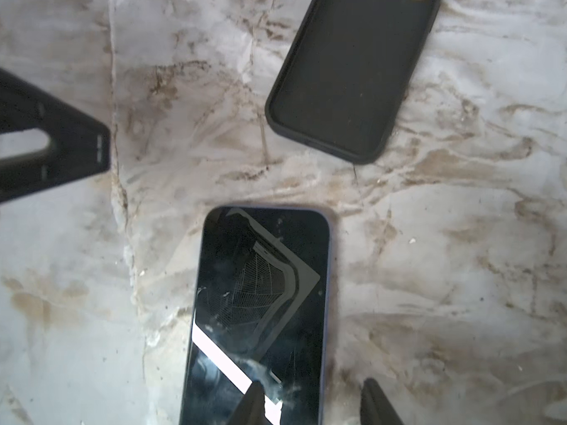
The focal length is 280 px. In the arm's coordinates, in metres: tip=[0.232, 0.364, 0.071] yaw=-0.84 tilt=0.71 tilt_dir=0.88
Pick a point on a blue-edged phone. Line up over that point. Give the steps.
Blue-edged phone: pixel (260, 312)
Where the gripper would land: (323, 366)
Offset right in the image: about -0.032 m
Offset up in the image: about 0.024 m
Image right, in the arm's axes = (cos(yaw), sin(yaw)) = (cos(-0.84), sin(-0.84)) = (0.667, -0.745)
Image up, in the arm's axes = (-sin(yaw), cos(yaw)) = (0.745, 0.667)
Move = offset right * image right + offset up * image up = -0.032 * (0.667, -0.745) + 0.024 * (0.745, 0.667) = (-0.003, 0.040) m
Target = tip + move = (0.232, 0.364) + (-0.003, 0.040) = (0.229, 0.404) m
Distance to move = sqrt((-0.003)^2 + 0.040^2) = 0.040 m
Lined up before the move (within 0.02 m)? 0.040 >= 0.02, so no
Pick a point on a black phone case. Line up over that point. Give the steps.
Black phone case: pixel (337, 93)
Where the gripper would land: (323, 366)
Offset right in the image: about 0.011 m
Offset up in the image: about 0.144 m
Image right, in the arm's axes = (cos(yaw), sin(yaw)) = (cos(-0.84), sin(-0.84)) = (0.667, -0.745)
Image up, in the arm's axes = (-sin(yaw), cos(yaw)) = (0.745, 0.667)
Move = offset right * image right + offset up * image up = 0.011 * (0.667, -0.745) + 0.144 * (0.745, 0.667) = (0.115, 0.088) m
Target = tip + move = (0.232, 0.364) + (0.115, 0.088) = (0.347, 0.452) m
Distance to move = sqrt(0.115^2 + 0.088^2) = 0.145 m
Lined up before the move (within 0.02 m)? 0.145 >= 0.02, so no
